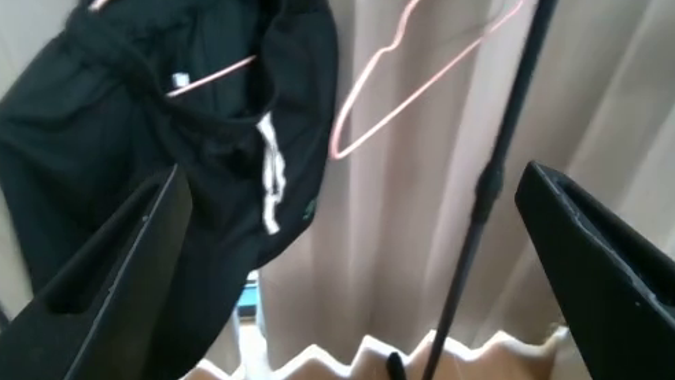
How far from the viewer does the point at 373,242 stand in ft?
3.354

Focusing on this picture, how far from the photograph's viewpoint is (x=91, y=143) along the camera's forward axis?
37.7 centimetres

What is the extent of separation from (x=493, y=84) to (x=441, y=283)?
1.808ft

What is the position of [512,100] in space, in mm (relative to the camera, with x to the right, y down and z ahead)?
(213, -109, 555)

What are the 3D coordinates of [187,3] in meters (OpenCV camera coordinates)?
(-0.151, -0.187, 0.447)

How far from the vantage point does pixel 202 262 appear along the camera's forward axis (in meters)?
0.537

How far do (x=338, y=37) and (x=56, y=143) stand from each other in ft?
1.396

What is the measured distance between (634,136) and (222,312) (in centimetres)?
81.0

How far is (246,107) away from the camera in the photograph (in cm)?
53.0

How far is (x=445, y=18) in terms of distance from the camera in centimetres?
69.1

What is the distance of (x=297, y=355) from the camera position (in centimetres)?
125.7

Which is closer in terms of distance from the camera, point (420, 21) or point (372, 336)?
point (420, 21)

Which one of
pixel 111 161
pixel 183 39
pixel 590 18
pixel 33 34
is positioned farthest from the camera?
pixel 590 18

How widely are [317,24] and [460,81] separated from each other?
10.79 inches

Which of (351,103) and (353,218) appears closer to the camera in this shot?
(351,103)

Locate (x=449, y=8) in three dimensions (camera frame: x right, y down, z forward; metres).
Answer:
(0.167, -0.271, 0.680)

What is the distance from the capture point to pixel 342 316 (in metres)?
1.109

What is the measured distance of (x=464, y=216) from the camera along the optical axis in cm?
97.9

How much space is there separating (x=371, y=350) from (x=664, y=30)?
1.039 m

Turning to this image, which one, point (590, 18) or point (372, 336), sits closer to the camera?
point (590, 18)

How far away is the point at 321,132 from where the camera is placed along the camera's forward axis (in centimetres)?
65.4

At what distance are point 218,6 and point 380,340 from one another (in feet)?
3.536

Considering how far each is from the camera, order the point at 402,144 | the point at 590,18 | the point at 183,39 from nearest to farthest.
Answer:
the point at 183,39 → the point at 590,18 → the point at 402,144
